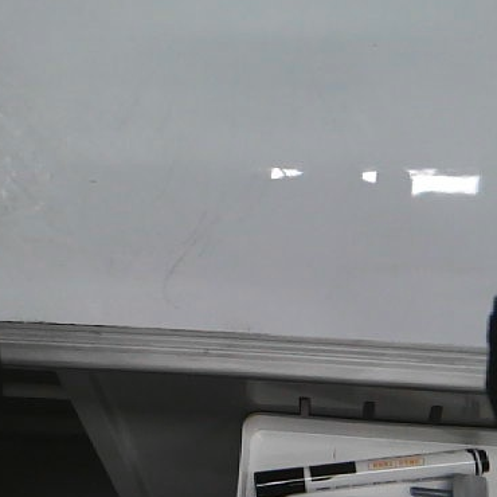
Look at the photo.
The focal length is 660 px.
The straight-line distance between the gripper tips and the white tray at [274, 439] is 330 mm.
